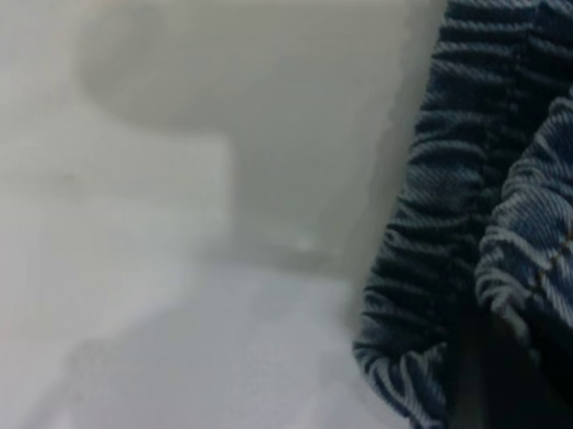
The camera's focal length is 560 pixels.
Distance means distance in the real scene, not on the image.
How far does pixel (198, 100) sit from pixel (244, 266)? 4.2 cm
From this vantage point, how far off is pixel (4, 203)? 13.0 cm
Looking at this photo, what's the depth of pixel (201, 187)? 13.5 cm
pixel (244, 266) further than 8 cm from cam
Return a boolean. True
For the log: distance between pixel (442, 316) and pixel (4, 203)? 10.3 cm
